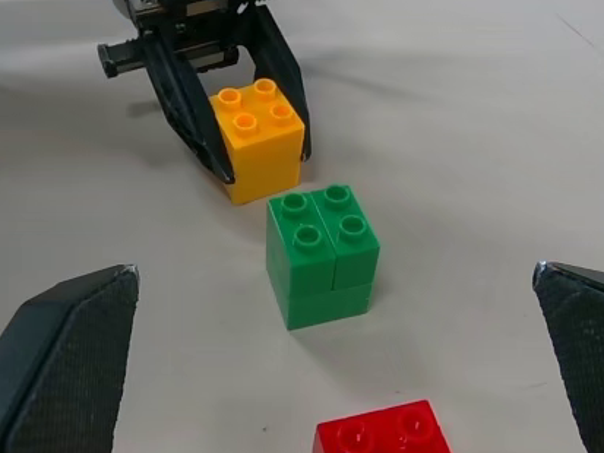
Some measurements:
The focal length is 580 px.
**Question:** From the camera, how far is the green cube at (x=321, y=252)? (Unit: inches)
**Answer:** 7.2 inches.

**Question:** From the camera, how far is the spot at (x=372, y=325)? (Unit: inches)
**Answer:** 8.1 inches.

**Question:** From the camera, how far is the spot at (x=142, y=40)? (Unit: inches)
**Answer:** 9.6 inches.

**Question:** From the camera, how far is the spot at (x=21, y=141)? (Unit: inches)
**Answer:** 10.2 inches.

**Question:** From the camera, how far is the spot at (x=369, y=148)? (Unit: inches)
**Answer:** 10.6 inches.

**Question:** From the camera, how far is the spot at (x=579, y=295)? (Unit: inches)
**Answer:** 3.5 inches.

